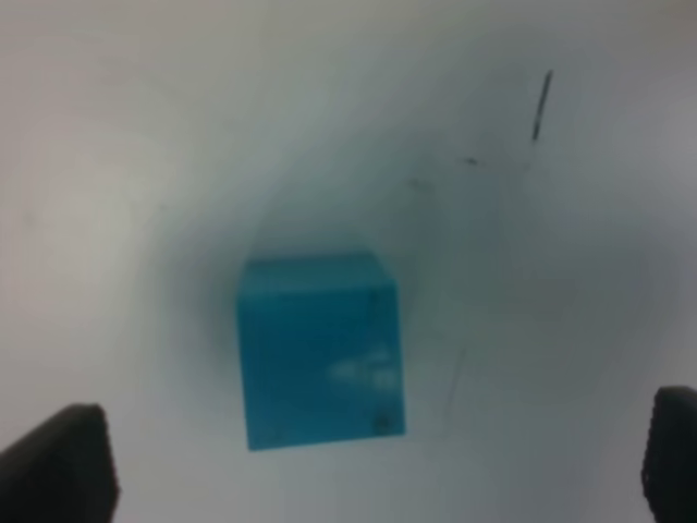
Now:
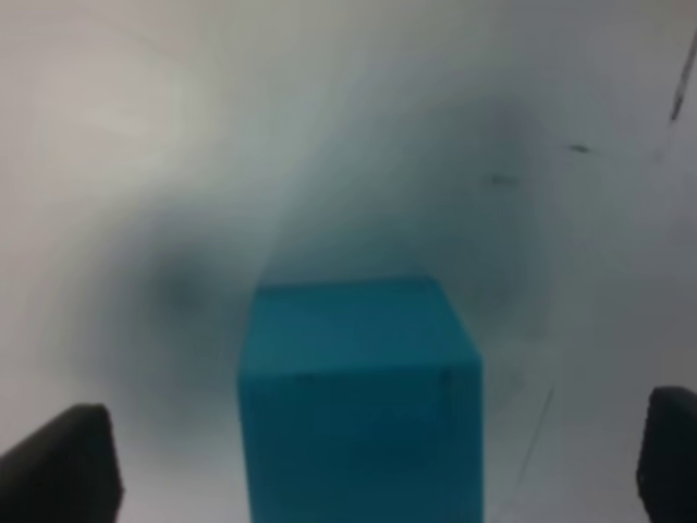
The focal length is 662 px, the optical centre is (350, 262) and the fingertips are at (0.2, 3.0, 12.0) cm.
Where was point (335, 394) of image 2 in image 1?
[303, 312]
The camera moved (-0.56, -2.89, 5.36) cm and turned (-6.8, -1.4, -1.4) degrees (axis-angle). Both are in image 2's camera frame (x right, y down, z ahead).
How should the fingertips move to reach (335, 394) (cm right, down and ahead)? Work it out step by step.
In image 1: (303, 312)
Lens distortion: small
Corrected for the turn = (303, 312) rotated by (6.8, 1.4, 1.4) degrees = (319, 232)
Parallax in y = 232 - 394 = -162 px
Pixels from centre = 232 - 262 = -30 px
Depth = (focal length * move down - pixels from centre * move ahead) / parallax = (662 * (-2.89) - (-30) * 5.36) / (-162) = (-1913.18 - (-160.8)) / (-162) = -1752.38 / (-162) = 10.8 cm
Right of the camera = (x - centre x) * depth / focal length = (335 - 350) * 10.8 / 662 = -0.2 cm
Down from the camera = (y - centre y) * depth / focal length = (394 - 262) * 10.8 / 662 = 2.2 cm
Offset = (right, down, depth) - fingertips = (-0.2, 2.2, 10.8) - (0.2, 3.0, 12.0) = (-0.4, -0.8, -1.2) cm
Between the fingers? maybe
